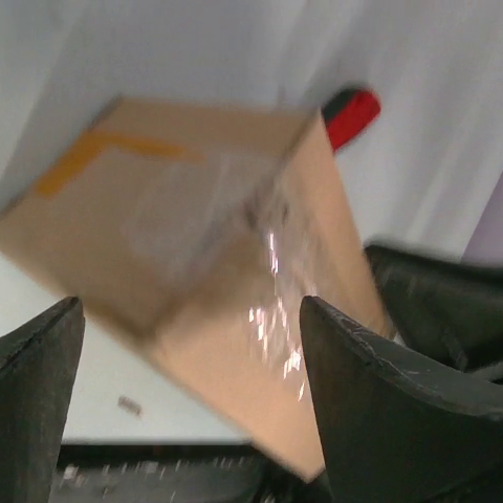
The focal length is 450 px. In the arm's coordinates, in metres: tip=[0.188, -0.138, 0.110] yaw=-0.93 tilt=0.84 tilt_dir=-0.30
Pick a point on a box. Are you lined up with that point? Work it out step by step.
Box: at (125, 233)
Spot straight below the gripper: (190, 306)
Error right in the picture ≈ -0.005 m
Error up in the picture ≈ 0.017 m
Picture right, in the arm's axes = (cos(yaw), sin(yaw)) = (cos(-0.93), sin(-0.93)) = (0.598, -0.802)
Picture up, in the arm's axes = (-sin(yaw), cos(yaw)) = (0.802, 0.598)
Move = error right × picture right + error up × picture up = -0.005 × (0.598, -0.802) + 0.017 × (0.802, 0.598) = (0.011, 0.014) m
Target = tip + move = (0.188, -0.138) + (0.011, 0.014) = (0.199, -0.124) m
Length of the move = √(0.011² + 0.014²) = 0.018 m
Lined up (within 0.02 m)? 0.018 < 0.02, so yes
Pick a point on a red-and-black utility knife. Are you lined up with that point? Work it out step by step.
Red-and-black utility knife: at (350, 110)
Spot straight below the gripper: (190, 306)
Error right in the picture ≈ 0.232 m
Error up in the picture ≈ 0.035 m
Picture right, in the arm's axes = (cos(yaw), sin(yaw)) = (cos(-0.93), sin(-0.93)) = (0.598, -0.802)
Picture up, in the arm's axes = (-sin(yaw), cos(yaw)) = (0.802, 0.598)
Move = error right × picture right + error up × picture up = 0.232 × (0.598, -0.802) + 0.035 × (0.802, 0.598) = (0.167, -0.165) m
Target = tip + move = (0.188, -0.138) + (0.167, -0.165) = (0.355, -0.303) m
Length of the move = √(0.167² + (-0.165)²) = 0.235 m
Lined up (within 0.02 m)? 0.235 ≥ 0.02, so no
